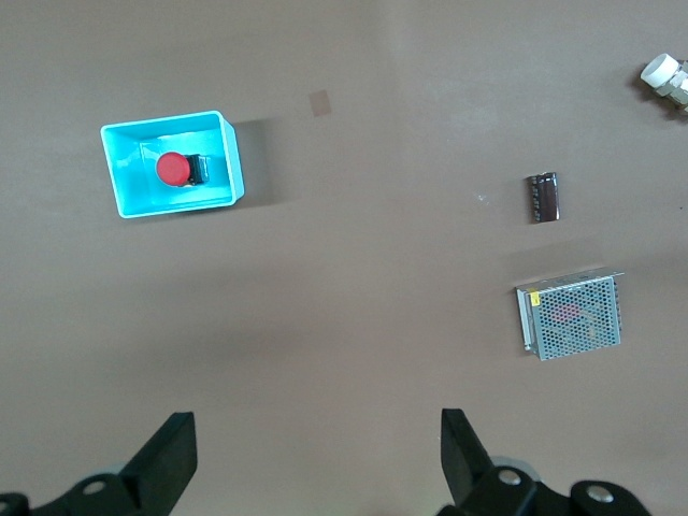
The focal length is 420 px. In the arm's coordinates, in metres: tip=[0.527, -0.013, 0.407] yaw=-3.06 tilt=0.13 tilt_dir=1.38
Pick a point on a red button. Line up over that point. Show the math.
Red button: pixel (173, 167)
Spot straight below the gripper: (349, 244)
Error right in the image ≈ -0.199 m
Error up in the image ≈ 0.108 m
Image right, in the arm's axes = (cos(yaw), sin(yaw)) = (cos(-3.06), sin(-3.06)) = (-0.997, -0.082)
Image up, in the arm's axes = (-sin(yaw), cos(yaw)) = (0.082, -0.997)
Move = error right × image right + error up × image up = -0.199 × (-0.997, -0.082) + 0.108 × (0.082, -0.997) = (0.207, -0.091) m
New position = tip + move = (0.527, -0.013) + (0.207, -0.091) = (0.734, -0.104) m
Length of the move = √(0.207² + (-0.091)²) = 0.226 m
Lined up before moving (within 0.02 m)? 0.226 ≥ 0.02, so no
